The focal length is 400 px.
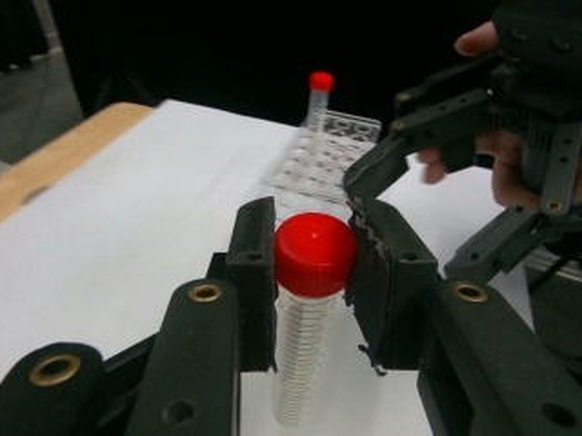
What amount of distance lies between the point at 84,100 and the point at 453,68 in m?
1.53

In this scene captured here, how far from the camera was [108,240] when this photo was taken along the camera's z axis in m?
0.38

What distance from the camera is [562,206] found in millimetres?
160

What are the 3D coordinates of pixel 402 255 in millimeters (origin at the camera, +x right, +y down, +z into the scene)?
(21, 7, 76)

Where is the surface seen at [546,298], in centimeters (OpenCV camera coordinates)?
(77.5, 24.6, 122.0)

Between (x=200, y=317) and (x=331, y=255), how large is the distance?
3.9cm

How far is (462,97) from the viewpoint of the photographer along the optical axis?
21.2 cm

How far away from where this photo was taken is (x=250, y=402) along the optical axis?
0.888 ft

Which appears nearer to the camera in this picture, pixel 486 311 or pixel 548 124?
pixel 486 311

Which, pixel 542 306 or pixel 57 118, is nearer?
pixel 542 306

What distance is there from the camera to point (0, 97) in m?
1.91

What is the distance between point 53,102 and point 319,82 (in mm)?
1987

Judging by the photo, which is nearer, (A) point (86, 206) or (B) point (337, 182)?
(B) point (337, 182)

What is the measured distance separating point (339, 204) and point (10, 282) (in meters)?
0.29

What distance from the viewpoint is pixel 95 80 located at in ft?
4.59

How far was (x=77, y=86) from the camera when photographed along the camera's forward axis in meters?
1.39

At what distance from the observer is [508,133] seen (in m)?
0.22

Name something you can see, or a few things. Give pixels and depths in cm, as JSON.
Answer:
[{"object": "red-capped tube", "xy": [310, 309], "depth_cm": 9.9}]
